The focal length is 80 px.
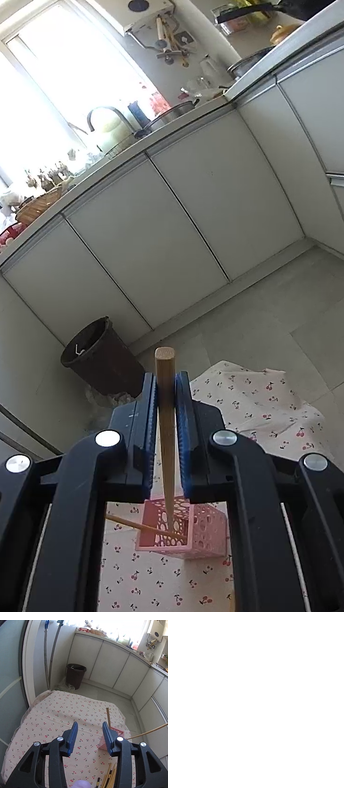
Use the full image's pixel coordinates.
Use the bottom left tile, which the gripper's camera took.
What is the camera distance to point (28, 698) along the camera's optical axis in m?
0.360

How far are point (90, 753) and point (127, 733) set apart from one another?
0.274 meters

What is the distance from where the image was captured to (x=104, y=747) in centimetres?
29.5

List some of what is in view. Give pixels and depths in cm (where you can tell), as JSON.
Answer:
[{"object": "dark brown bin", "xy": [76, 675], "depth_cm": 88.8}, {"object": "cherry-print tablecloth", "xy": [59, 713], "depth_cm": 41.1}, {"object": "holder", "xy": [117, 732]}]

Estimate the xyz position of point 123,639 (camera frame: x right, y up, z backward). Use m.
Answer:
(0.686, 1.177, -0.948)

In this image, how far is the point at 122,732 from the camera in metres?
0.298

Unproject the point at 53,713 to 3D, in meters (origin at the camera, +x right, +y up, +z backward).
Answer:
(-0.162, -0.050, -0.403)

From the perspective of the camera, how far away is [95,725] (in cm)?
40.7

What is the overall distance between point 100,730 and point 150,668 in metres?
1.210

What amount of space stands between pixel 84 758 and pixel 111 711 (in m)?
0.350

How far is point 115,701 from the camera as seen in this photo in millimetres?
1115

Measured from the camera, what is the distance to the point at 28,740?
0.259 meters

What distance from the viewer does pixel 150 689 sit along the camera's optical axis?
0.770m

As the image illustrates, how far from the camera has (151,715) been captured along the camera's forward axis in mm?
669

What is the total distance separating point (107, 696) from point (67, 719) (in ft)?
2.936

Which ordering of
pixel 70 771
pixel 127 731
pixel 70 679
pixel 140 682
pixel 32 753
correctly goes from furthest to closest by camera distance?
pixel 140 682 → pixel 70 679 → pixel 127 731 → pixel 70 771 → pixel 32 753

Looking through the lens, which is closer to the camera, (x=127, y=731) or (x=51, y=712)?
(x=51, y=712)

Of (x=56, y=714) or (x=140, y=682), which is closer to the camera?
(x=56, y=714)
